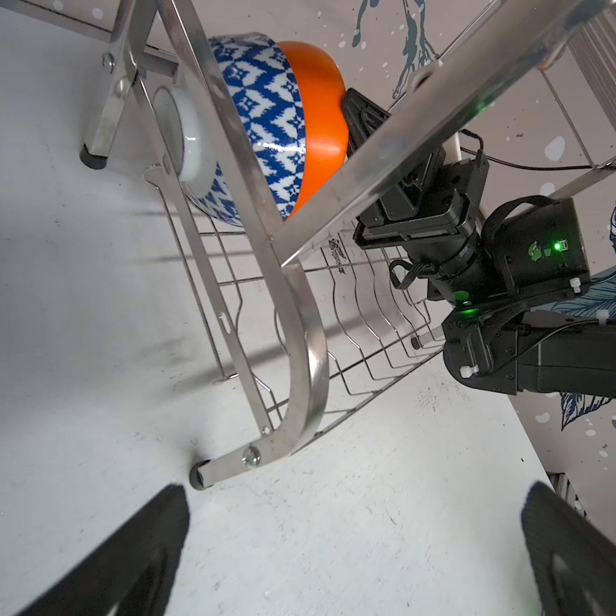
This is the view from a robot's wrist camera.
From the hand's current position, the orange bowl at pixel (316, 107) is to the left.
Seen from the wrist camera, the orange bowl at pixel (316, 107) sits off the gripper axis vertically, at ninety-one millimetres up.
For alignment with the blue triangle-patterned bowl at pixel (268, 121), the direction of travel is left.
In tool coordinates, the vertical delta from the gripper's pointing axis to the blue triangle-patterned bowl at pixel (268, 121) is eighty-four millimetres up.
